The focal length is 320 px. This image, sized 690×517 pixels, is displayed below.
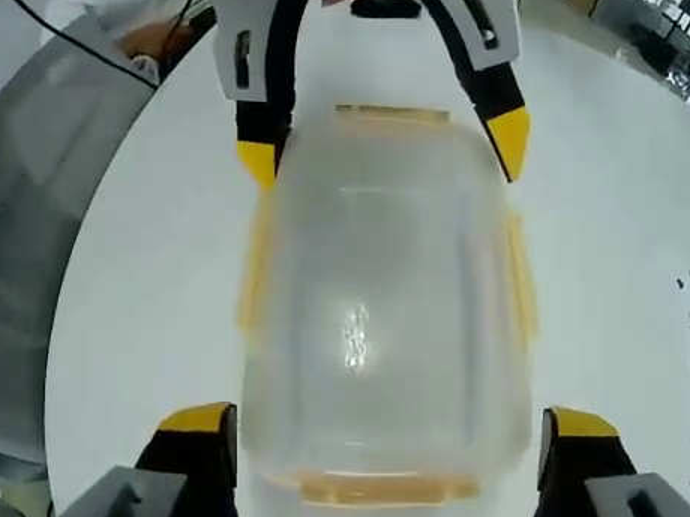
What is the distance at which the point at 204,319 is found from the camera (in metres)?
0.188

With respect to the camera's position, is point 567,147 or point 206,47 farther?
point 206,47

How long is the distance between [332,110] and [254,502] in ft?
0.998

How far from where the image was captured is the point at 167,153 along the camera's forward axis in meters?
0.254

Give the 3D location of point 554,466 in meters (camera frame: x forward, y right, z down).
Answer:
(0.060, 0.056, 0.060)

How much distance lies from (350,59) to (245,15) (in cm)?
23.6

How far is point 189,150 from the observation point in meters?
0.252

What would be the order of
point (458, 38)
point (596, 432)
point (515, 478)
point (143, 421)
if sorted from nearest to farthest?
point (596, 432)
point (458, 38)
point (515, 478)
point (143, 421)

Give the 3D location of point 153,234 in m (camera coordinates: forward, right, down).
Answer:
(0.217, -0.152, -0.019)

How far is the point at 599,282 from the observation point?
7.26 inches

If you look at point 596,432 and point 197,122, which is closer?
point 596,432

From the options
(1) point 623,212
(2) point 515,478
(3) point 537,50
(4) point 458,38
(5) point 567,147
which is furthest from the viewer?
(3) point 537,50

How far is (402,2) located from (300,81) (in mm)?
233

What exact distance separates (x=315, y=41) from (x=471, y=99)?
0.990 ft

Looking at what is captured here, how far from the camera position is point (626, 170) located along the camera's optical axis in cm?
23.2

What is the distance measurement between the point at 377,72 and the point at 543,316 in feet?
0.908

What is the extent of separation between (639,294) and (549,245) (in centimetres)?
10.4

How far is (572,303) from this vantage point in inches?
7.08

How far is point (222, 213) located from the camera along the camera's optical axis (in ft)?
0.725

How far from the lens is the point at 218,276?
20.1cm

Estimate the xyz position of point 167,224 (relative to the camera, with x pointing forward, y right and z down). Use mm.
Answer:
(220, -141, -27)

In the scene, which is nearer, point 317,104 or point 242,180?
point 242,180

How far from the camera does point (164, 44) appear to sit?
51.3 cm
